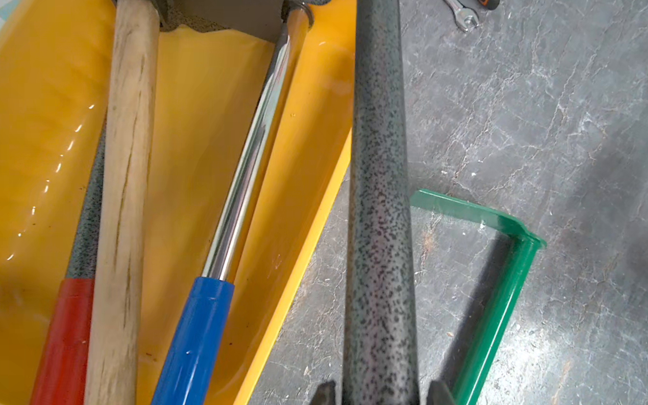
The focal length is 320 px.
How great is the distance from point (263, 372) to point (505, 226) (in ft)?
0.791

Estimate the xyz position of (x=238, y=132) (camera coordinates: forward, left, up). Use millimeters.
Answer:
(318, 74, 58)

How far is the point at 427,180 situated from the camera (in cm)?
30.2

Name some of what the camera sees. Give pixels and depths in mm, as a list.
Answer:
- wooden-handled hammer (126, 169): 240 mm
- small hoe (378, 195): 101 mm

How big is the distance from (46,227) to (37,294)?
0.051 metres

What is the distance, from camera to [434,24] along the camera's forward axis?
1.106 feet

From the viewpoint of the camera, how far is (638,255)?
0.270m

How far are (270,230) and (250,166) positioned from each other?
6.5 cm

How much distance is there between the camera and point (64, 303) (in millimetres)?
217

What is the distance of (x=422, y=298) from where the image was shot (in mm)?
279

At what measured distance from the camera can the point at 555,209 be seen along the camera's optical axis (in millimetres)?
286

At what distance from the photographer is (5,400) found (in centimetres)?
22.1

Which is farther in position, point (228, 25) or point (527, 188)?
point (228, 25)

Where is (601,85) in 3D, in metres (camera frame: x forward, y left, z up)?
(0.311, -0.300, 0.120)

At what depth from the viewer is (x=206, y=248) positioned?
0.976 ft

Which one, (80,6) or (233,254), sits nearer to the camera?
(233,254)

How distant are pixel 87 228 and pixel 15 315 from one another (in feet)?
0.408

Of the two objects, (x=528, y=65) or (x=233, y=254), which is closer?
(x=233, y=254)
